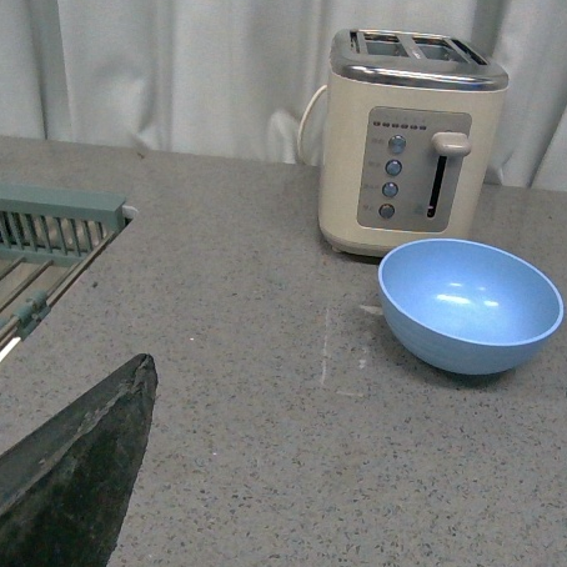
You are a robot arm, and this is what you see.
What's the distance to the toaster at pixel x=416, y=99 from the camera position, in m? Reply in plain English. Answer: Seen from the camera, the toaster at pixel x=416, y=99 lies at a depth of 0.403 metres.
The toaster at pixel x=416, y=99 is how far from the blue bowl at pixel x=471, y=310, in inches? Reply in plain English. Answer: A straight line from the blue bowl at pixel x=471, y=310 to the toaster at pixel x=416, y=99 would be 7.2 inches long.
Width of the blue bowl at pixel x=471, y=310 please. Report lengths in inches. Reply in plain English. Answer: To fit around the blue bowl at pixel x=471, y=310, the fingers should spread 5.2 inches.
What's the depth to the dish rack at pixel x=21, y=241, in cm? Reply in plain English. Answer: The dish rack at pixel x=21, y=241 lies at roughly 62.1 centimetres from the camera.
